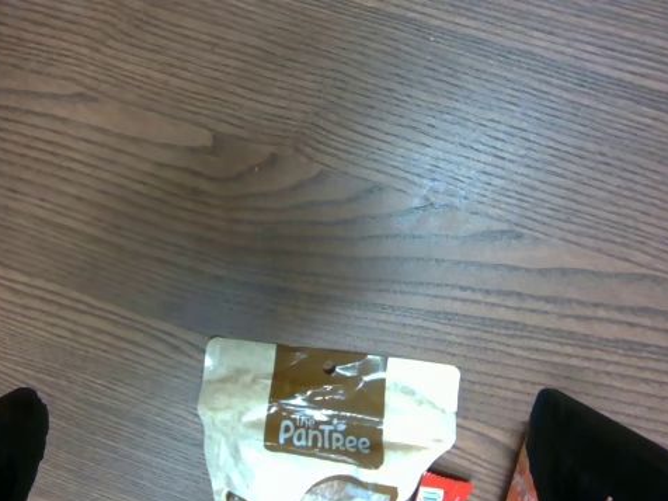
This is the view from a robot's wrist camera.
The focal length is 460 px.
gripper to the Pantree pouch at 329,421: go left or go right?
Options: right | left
right
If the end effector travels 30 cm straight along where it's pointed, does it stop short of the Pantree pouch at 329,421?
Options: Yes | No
No
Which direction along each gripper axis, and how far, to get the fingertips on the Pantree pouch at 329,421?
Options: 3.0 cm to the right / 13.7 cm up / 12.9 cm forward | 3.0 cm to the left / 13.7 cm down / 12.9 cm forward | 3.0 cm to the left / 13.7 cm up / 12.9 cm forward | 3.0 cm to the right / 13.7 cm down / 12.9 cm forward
3.0 cm to the right / 13.7 cm down / 12.9 cm forward
